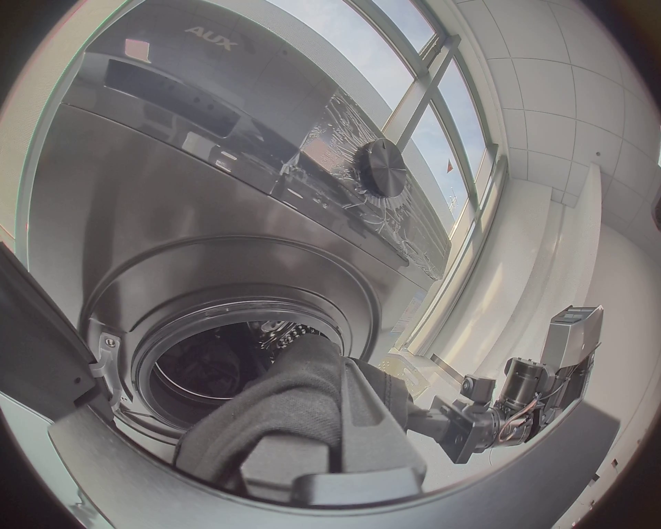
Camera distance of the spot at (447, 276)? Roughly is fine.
About 1.84 metres from the camera.

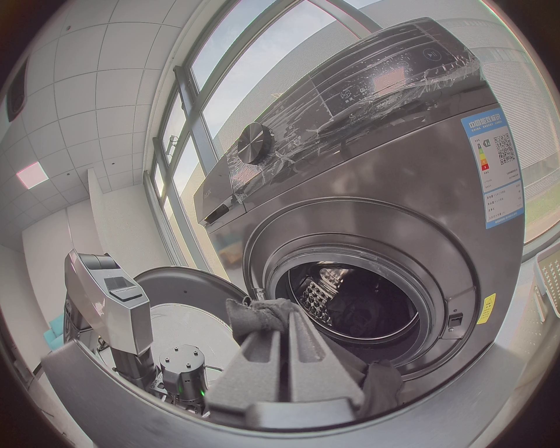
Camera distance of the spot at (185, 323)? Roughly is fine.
About 0.27 metres from the camera.

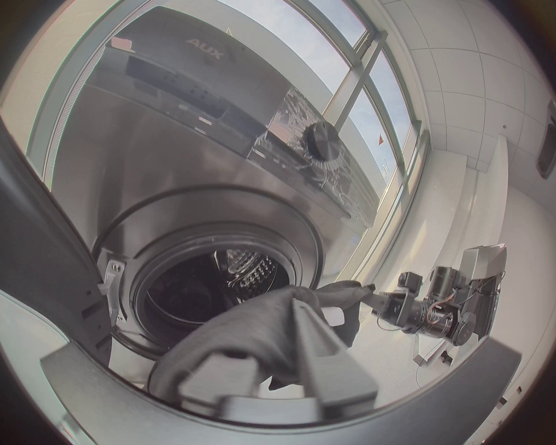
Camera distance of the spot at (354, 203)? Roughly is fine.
About 0.28 metres from the camera.

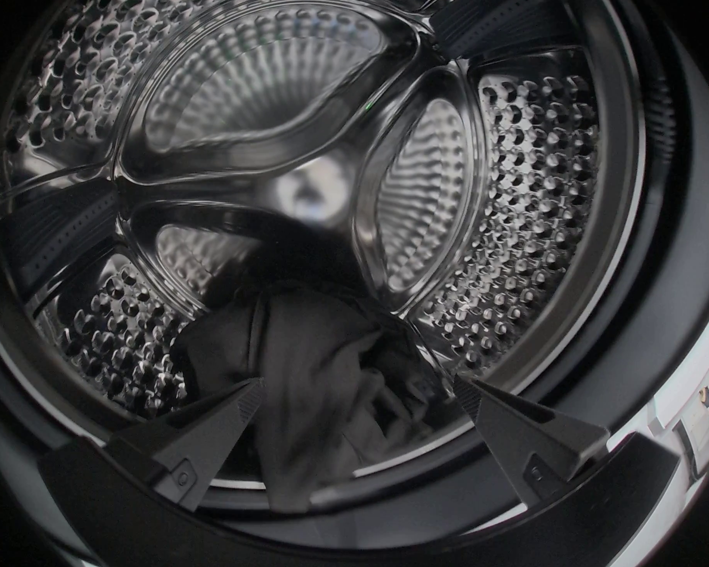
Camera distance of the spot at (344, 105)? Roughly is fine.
About 0.15 metres from the camera.

